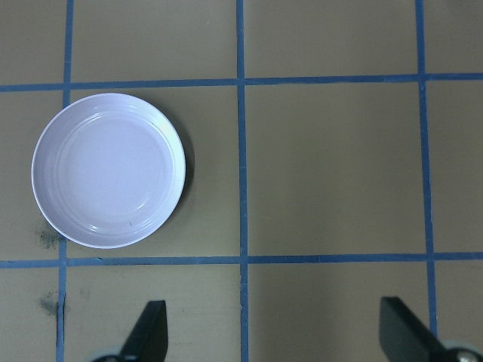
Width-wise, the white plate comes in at 19.6 cm.
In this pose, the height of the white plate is 2.2 cm.
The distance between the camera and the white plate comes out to 46.3 cm.
